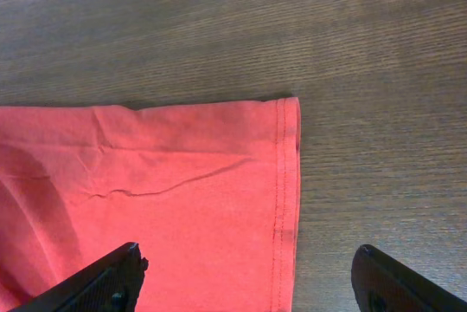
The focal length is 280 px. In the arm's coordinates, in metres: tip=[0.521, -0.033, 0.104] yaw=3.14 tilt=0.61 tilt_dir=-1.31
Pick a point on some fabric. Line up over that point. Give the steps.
Fabric: at (172, 178)
Spot straight below the gripper: (274, 227)
Error right in the picture ≈ -0.081 m
Error up in the picture ≈ 0.036 m
Picture right, in the arm's axes = (cos(yaw), sin(yaw)) = (cos(3.14), sin(3.14)) = (-1.000, 0.002)
Picture up, in the arm's axes = (-sin(yaw), cos(yaw)) = (-0.002, -1.000)
Move = error right × picture right + error up × picture up = -0.081 × (-1.000, 0.002) + 0.036 × (-0.002, -1.000) = (0.081, -0.036) m
Target = tip + move = (0.521, -0.033) + (0.081, -0.036) = (0.602, -0.069) m
Distance to move = √(0.081² + (-0.036)²) = 0.089 m
Already lined up (within 0.02 m)? 0.089 ≥ 0.02, so no
